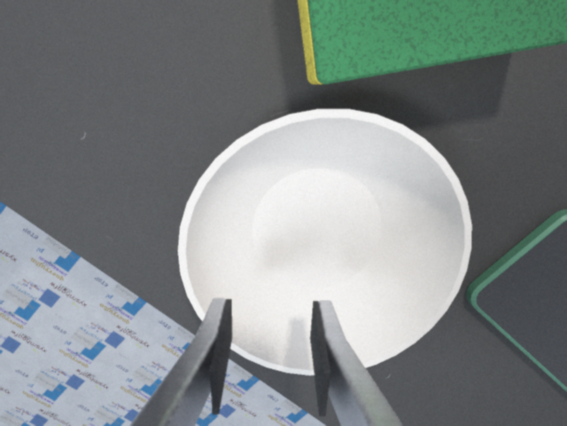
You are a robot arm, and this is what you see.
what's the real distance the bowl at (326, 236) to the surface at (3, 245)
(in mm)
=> 1339 mm
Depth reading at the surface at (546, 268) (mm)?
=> 190 mm
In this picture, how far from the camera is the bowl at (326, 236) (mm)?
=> 184 mm
